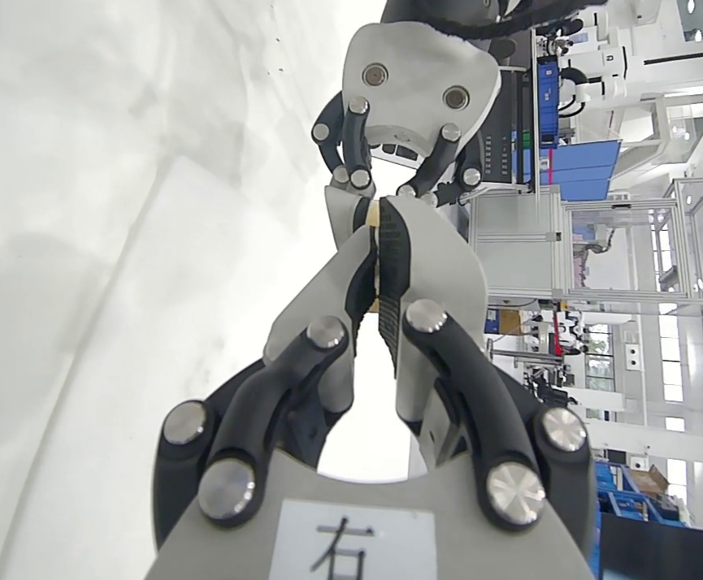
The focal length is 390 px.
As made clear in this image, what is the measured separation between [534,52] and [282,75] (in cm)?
315.2

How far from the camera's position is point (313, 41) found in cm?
31.0

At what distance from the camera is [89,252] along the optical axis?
0.18 metres

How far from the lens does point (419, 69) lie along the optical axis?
166 mm

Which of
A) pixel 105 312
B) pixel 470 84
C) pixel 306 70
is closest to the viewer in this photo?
pixel 470 84

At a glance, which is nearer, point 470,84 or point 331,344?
point 331,344

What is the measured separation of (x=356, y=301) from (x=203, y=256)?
0.16m

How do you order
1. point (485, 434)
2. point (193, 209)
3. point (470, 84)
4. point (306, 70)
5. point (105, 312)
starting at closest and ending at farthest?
point (485, 434) → point (470, 84) → point (105, 312) → point (193, 209) → point (306, 70)

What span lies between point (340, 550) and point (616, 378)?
6711 mm

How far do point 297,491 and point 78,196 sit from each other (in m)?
0.18

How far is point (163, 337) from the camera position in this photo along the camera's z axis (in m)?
0.22

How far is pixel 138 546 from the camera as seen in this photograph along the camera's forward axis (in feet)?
0.70

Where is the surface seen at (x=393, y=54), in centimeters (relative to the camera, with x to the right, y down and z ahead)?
(2.1, -11.0, 16.6)

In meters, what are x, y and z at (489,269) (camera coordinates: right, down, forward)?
(1.116, -0.175, 3.097)

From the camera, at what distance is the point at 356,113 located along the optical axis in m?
0.17

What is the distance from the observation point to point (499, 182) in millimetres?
2658

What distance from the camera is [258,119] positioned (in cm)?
26.3

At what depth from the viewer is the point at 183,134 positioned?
0.21 metres

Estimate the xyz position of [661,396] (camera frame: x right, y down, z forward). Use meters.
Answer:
(4.140, 1.424, 5.206)

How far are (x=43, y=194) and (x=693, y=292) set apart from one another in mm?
3280

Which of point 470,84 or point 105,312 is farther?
point 105,312

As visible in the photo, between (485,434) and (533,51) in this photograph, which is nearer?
(485,434)

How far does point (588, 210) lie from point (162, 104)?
10.685ft
